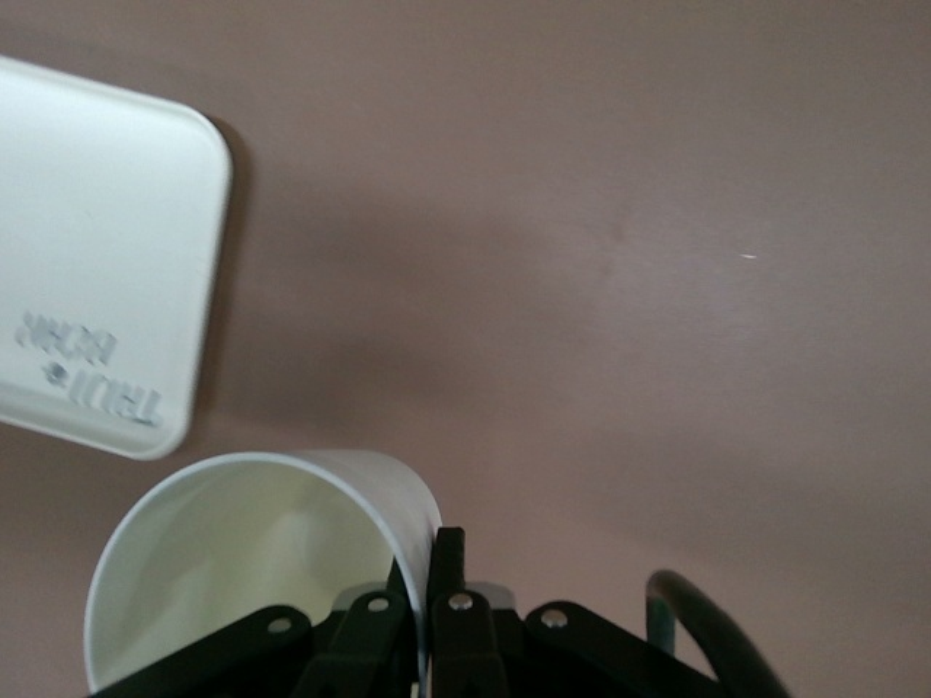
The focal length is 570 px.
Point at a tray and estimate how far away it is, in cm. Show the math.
Location: (86, 220)
Edge pixels: (116, 87), (116, 452)
Apparent size = 452 − 87 = 365 px
Real size ≈ 22.4 cm
Depth = focal length × real size / apparent size = 570 × 22.4 / 365 = 35.0 cm
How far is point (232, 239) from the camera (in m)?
0.341
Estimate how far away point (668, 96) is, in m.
0.306
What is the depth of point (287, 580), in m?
0.192
